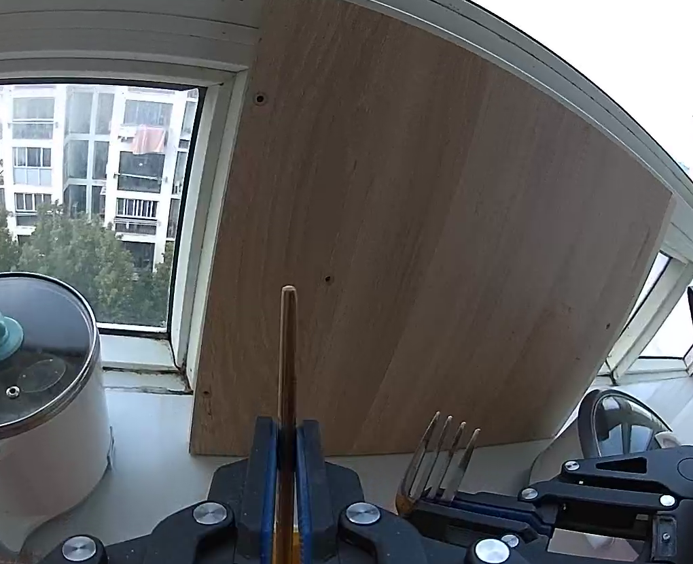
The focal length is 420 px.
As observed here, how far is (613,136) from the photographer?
373mm

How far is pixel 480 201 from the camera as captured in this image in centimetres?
33.7

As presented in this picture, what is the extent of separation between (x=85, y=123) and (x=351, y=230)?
0.252m

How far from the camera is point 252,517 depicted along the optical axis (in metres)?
0.071

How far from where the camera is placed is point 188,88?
30.4cm

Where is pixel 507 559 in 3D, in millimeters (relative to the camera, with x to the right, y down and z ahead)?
(32, 49, 61)

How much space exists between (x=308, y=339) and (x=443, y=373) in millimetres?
158

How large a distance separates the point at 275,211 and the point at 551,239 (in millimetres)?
271

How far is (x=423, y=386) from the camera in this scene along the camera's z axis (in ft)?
1.371

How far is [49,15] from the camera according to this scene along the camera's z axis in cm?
18.7

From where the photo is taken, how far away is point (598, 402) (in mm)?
430

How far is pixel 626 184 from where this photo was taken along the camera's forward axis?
1.263ft

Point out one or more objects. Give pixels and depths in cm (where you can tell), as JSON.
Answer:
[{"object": "chopstick", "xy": [287, 358]}, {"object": "white cooker", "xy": [10, 399], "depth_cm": 19.0}]

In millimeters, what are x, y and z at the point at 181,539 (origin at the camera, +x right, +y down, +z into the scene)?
(-29, 47, 62)

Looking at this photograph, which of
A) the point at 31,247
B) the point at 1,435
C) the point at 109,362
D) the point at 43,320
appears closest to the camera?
the point at 1,435

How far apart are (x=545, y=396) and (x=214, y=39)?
55.0cm

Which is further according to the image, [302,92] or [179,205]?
[179,205]

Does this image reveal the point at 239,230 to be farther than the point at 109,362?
No
